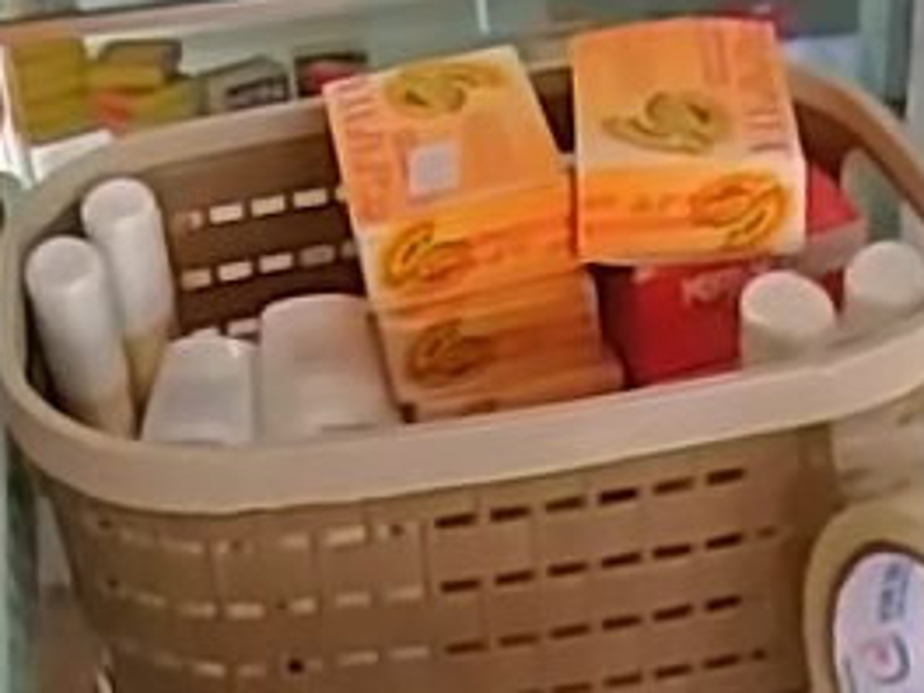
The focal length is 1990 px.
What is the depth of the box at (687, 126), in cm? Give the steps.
Opposite edges: (687, 17), (687, 263)
Physical size ≈ 6.0 cm
Size in the image = 263 - 17 = 246 px
Depth = focal length · physical size / size in the image = 1990 · 6.0 / 246 = 48.5 cm
